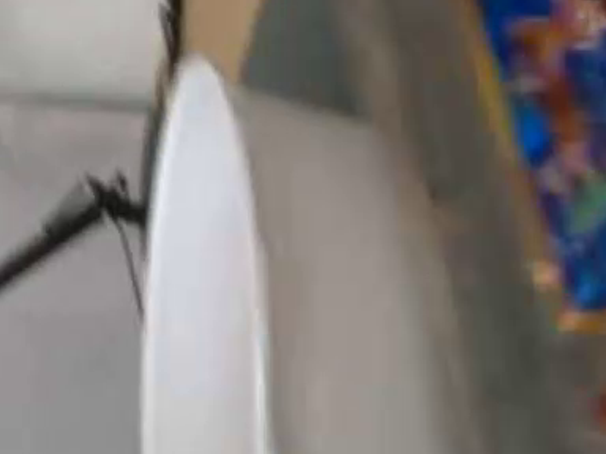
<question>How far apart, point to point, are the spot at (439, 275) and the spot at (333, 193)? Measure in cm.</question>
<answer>4.9 centimeters.</answer>
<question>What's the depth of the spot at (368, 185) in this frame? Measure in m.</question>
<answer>0.314 meters.</answer>
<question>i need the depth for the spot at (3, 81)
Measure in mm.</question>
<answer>991 millimeters.</answer>
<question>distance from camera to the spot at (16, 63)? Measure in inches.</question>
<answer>38.3 inches.</answer>
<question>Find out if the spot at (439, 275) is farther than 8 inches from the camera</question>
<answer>Yes.</answer>
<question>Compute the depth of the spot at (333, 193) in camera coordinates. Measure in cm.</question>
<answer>29.8 centimeters.</answer>
